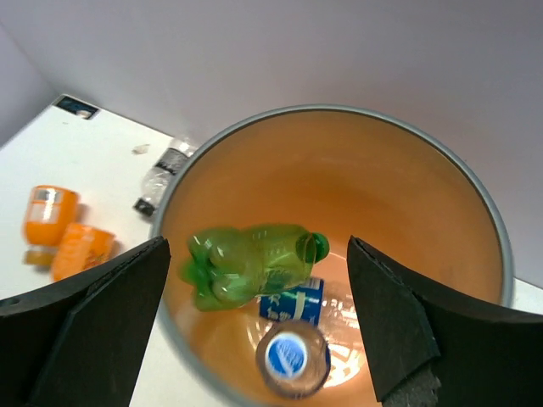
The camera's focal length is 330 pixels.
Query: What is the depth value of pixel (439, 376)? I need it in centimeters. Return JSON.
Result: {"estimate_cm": 7}
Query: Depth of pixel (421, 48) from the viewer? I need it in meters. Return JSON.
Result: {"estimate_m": 0.28}
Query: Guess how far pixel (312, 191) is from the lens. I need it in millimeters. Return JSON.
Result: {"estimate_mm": 347}
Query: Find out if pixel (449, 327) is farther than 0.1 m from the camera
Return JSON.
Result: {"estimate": false}
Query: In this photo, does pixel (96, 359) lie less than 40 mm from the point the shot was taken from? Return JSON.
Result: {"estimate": false}
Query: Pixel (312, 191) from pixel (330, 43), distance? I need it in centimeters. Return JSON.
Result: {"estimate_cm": 14}
